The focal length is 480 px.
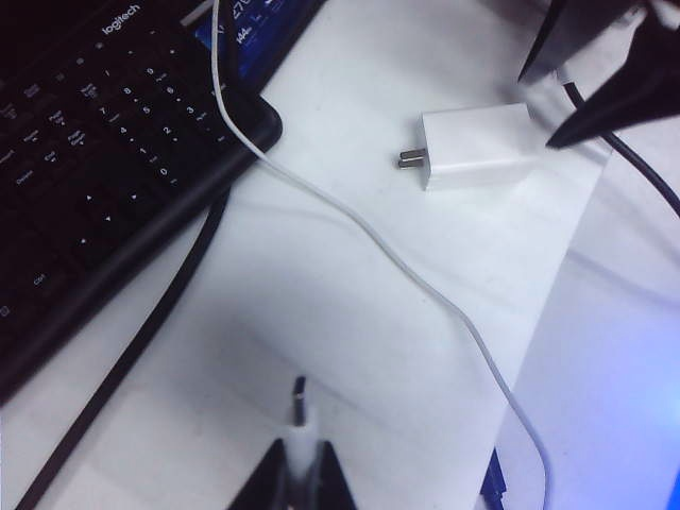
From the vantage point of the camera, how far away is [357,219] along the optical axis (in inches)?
12.32

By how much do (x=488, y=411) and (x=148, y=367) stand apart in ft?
0.67

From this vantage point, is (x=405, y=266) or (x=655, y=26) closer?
(x=655, y=26)

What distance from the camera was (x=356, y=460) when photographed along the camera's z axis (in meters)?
0.28

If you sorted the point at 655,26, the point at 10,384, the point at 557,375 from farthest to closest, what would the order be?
the point at 557,375
the point at 10,384
the point at 655,26

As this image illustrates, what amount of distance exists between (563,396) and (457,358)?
0.303 ft

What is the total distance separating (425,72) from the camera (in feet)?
1.15

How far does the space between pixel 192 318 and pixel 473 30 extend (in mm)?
286

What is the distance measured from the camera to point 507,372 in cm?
28.5

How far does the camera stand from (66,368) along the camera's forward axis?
289 millimetres

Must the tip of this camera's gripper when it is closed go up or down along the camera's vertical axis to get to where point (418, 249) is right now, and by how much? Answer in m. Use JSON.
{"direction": "up", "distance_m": 0.043}

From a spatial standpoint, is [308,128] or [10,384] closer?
[10,384]

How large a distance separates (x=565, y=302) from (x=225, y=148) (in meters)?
0.26

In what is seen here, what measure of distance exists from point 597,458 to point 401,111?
0.27 m

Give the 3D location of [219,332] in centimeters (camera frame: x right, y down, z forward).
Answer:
(-8.0, 4.7, 29.7)

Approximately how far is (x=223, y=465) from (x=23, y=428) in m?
0.12

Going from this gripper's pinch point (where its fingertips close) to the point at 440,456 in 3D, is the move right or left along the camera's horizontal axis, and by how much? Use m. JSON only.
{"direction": "right", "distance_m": 0.061}

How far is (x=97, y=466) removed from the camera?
0.903 feet

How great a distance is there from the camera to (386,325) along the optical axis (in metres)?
0.30

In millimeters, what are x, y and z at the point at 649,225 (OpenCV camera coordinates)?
(221, -22, 356)

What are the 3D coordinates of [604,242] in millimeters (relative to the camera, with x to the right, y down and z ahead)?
(186, -10, 353)

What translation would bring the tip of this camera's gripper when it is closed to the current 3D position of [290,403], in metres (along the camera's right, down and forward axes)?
(-0.025, 0.049, 0.190)

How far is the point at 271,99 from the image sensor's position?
343 mm

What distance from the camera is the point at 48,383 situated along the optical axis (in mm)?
287

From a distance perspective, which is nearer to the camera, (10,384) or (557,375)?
(10,384)

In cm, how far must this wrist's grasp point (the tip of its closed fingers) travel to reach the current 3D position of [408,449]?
20.1

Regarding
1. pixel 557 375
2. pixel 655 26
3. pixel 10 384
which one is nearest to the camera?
pixel 655 26
